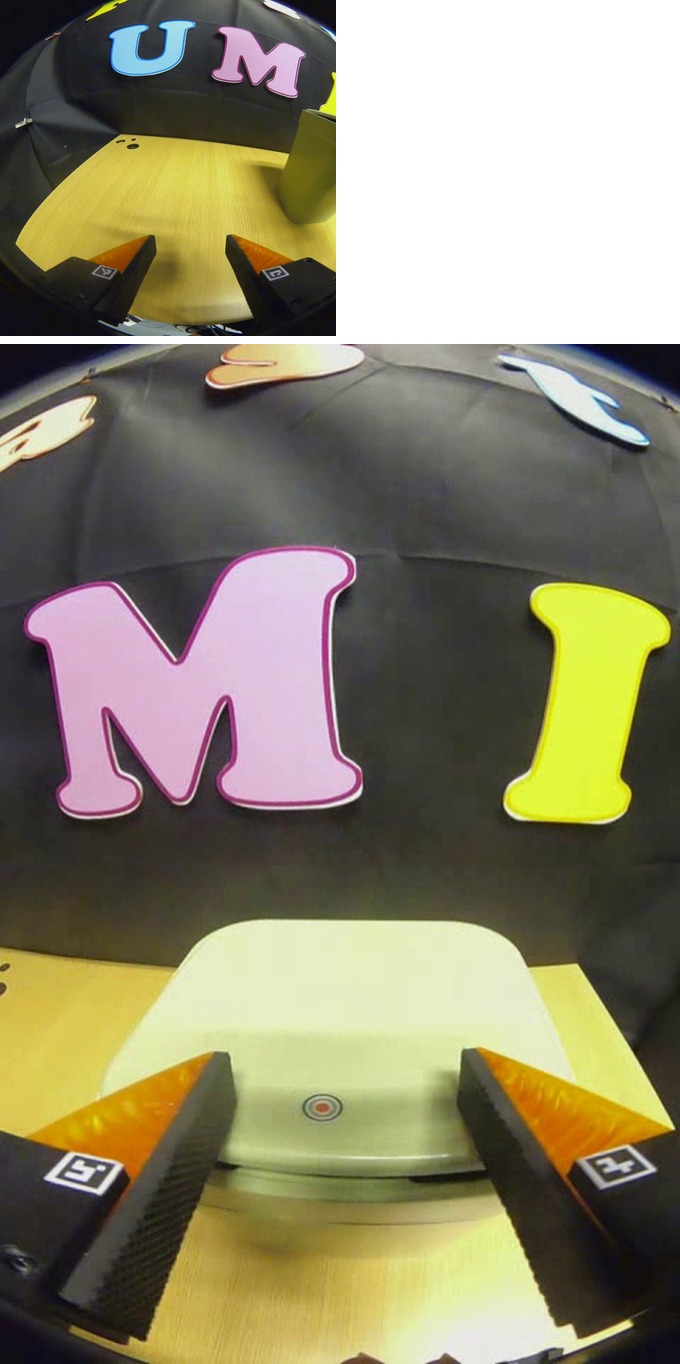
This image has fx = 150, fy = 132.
**Question:** What's the length of the vector from point [124, 166] to the light wood-grain tabletop located at [180, 196]? In centimetres, please. Digits only.
**Answer:** 24.4

**Question:** how far is point [223, 204] from point [252, 250] in real life
In centimetres, please. Digits only.
**Answer:** 26.9

**Question:** Find the depth of the light wood-grain tabletop located at [180, 196]. In centimetres, please. Digits only.
**Answer:** 38.4

**Question:** What distance separates point [252, 250] from the camera? In centimetres, please. Digits only.
**Answer:** 9.6

